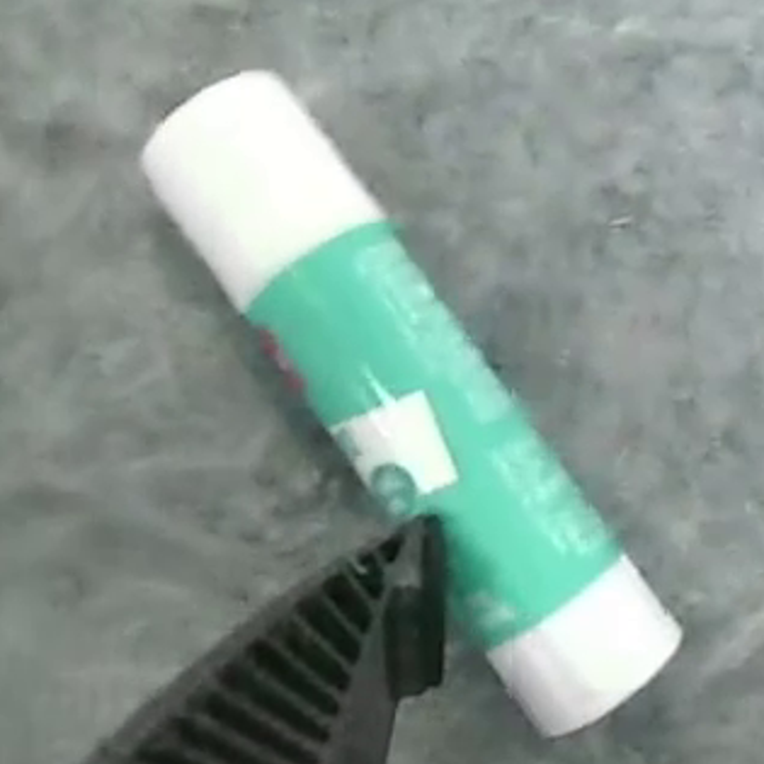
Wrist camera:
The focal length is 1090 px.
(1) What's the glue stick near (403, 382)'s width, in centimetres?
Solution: 2.0 cm
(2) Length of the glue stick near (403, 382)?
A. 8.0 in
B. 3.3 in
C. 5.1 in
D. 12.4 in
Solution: B
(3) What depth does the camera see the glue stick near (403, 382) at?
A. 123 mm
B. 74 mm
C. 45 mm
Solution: A
